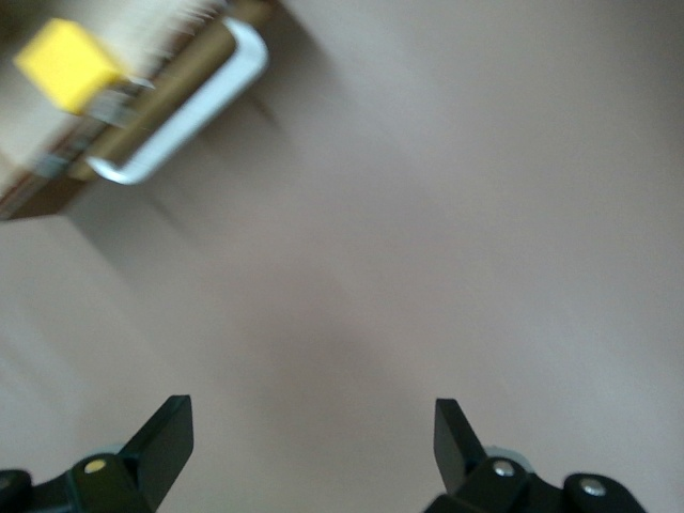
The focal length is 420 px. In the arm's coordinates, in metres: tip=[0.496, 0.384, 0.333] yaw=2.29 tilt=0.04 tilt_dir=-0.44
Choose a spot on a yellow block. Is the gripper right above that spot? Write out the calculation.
Yellow block: pixel (65, 61)
Where the gripper would land: (342, 270)
Error right in the picture: about -0.202 m
Error up in the picture: about 0.189 m
Picture right, in the arm's axes = (cos(yaw), sin(yaw)) = (cos(2.29), sin(2.29)) = (-0.659, 0.752)
Picture up, in the arm's axes = (-sin(yaw), cos(yaw)) = (-0.752, -0.659)
Move = error right * picture right + error up * picture up = -0.202 * (-0.659, 0.752) + 0.189 * (-0.752, -0.659) = (-0.009, -0.276) m
Target = tip + move = (0.496, 0.384) + (-0.009, -0.276) = (0.487, 0.108) m
Distance to move = sqrt((-0.009)^2 + (-0.276)^2) = 0.276 m
Lined up (within 0.02 m)? 0.276 >= 0.02, so no
